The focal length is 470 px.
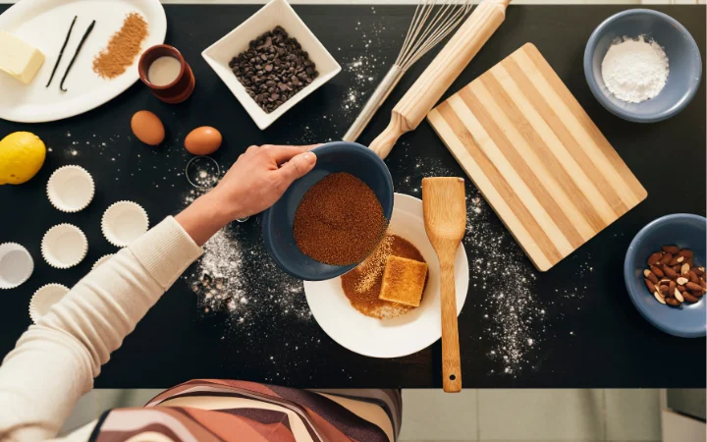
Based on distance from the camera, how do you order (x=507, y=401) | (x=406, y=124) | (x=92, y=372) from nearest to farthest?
(x=92, y=372) < (x=406, y=124) < (x=507, y=401)

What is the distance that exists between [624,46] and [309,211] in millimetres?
786

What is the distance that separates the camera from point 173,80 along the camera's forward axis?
3.30 ft

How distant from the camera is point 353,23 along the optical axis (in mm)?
1061

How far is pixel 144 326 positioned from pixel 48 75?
0.61m

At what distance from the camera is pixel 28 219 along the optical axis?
1028 millimetres

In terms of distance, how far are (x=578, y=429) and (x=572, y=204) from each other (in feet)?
3.34

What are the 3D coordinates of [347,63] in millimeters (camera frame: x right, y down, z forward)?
(-14, -358, 1058)

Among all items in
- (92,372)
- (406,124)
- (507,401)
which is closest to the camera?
(92,372)

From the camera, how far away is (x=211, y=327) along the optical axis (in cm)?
100

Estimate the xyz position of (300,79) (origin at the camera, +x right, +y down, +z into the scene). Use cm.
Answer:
(-11, -31, 100)

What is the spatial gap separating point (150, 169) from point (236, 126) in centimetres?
21

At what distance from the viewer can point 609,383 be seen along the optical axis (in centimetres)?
100

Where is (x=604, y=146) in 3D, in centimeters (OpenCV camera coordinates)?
(56, -16, 103)

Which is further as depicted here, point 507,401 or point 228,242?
point 507,401

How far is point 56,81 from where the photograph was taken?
41.6 inches

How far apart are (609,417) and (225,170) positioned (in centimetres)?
154

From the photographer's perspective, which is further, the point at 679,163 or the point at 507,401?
the point at 507,401

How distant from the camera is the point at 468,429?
164 centimetres

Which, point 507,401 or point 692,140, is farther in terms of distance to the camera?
point 507,401

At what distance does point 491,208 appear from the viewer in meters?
1.03

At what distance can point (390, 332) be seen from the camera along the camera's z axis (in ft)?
3.07

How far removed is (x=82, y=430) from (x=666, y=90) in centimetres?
123
